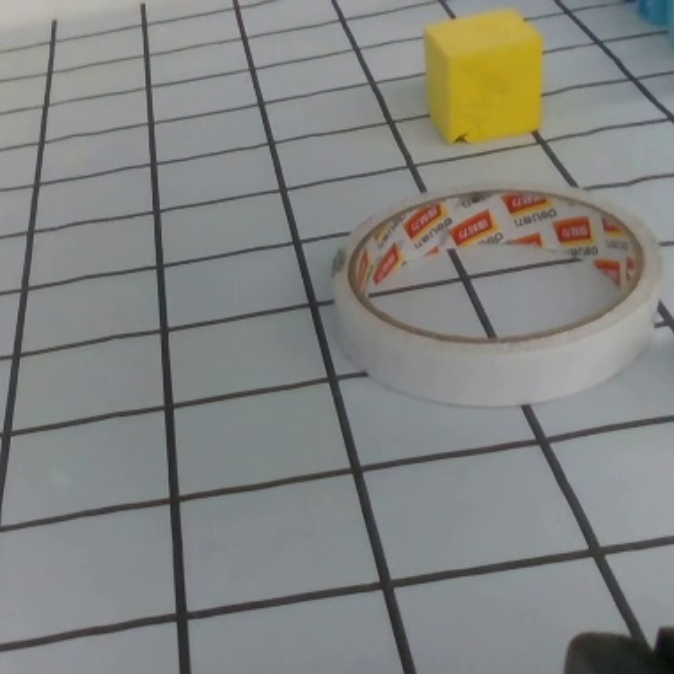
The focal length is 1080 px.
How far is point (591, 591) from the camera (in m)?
0.248
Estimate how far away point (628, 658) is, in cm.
10.4
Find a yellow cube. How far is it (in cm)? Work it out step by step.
Position in the image: (483, 57)
Edges: (428, 79), (541, 72)
Apparent span = sqrt((541 - 428)**2 + (79 - 72)**2) = 113 px
True span ~ 4.3 cm
Distance from the camera = focal length * true span / apparent span = 1080 * 4.3 / 113 = 41.1 cm
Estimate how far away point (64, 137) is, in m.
0.491
